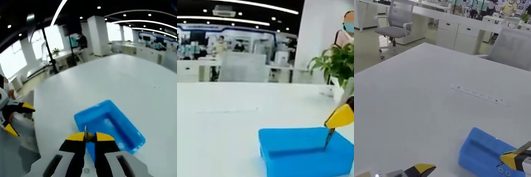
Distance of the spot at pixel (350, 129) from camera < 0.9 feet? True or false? false
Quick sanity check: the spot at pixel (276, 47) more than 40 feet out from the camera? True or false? false
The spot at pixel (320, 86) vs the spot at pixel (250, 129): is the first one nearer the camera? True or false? false
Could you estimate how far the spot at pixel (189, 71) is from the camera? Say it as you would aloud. eight feet
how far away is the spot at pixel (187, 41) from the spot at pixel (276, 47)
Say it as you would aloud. nine feet
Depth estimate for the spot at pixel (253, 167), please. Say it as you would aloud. one foot
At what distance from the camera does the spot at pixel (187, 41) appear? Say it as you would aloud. sixteen feet
